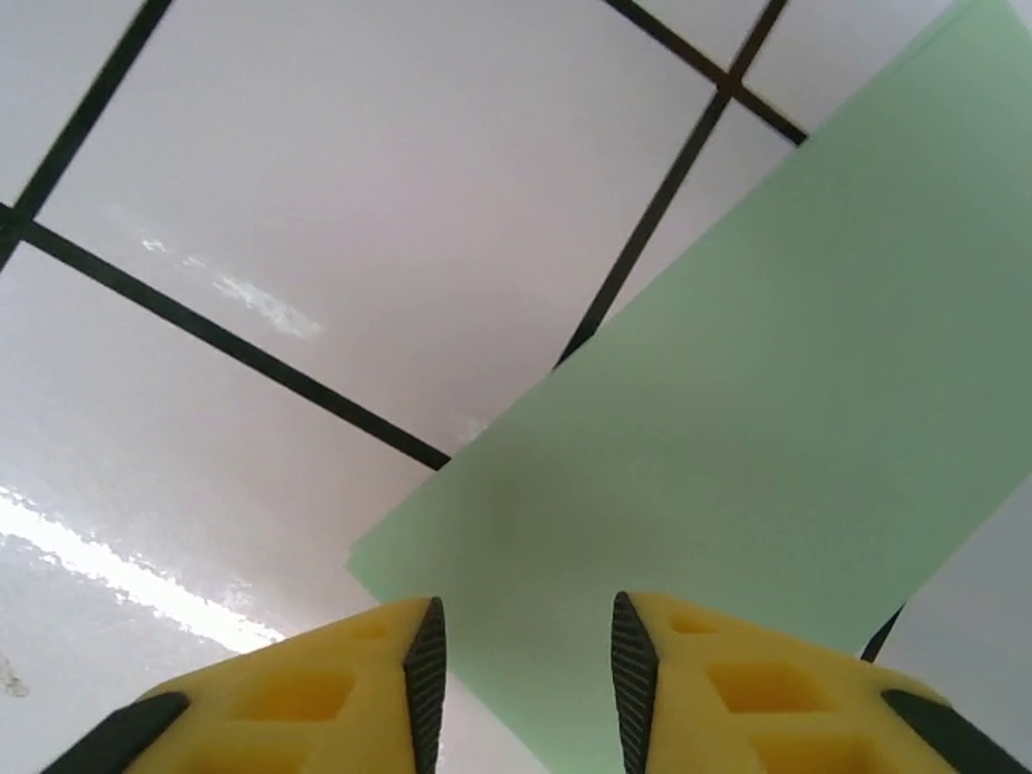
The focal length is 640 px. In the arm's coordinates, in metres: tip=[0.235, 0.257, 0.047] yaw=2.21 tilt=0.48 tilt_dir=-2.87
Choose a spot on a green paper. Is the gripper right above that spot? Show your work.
Green paper: pixel (797, 423)
Going straight down, the gripper lands at: (493, 558)
Error right in the image ≈ 0.070 m
Error up in the image ≈ 0.025 m
Image right, in the arm's axes = (cos(yaw), sin(yaw)) = (cos(2.21), sin(2.21)) = (-0.597, 0.803)
Image up, in the arm's axes = (-sin(yaw), cos(yaw)) = (-0.803, -0.597)
Move = error right · image right + error up · image up = 0.070 · (-0.597, 0.803) + 0.025 · (-0.803, -0.597) = (-0.062, 0.041) m
New position = tip + move = (0.235, 0.257) + (-0.062, 0.041) = (0.173, 0.298) m
Length of the move = √((-0.062)² + 0.041²) = 0.074 m
Lined up (within 0.02 m)? 0.074 ≥ 0.02, so no
